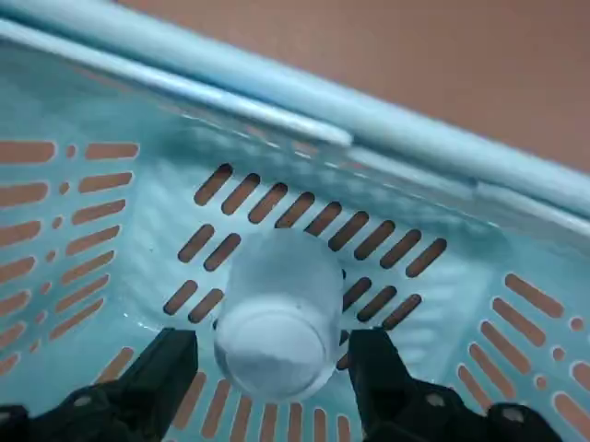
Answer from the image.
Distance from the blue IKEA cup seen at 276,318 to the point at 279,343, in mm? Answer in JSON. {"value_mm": 12}
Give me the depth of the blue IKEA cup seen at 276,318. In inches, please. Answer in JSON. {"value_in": 6.1}
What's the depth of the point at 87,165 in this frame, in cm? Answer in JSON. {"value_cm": 16.7}
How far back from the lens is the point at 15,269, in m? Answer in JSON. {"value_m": 0.146}
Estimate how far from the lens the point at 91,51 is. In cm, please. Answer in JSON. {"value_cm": 7.2}
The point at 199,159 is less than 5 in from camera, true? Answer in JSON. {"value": false}
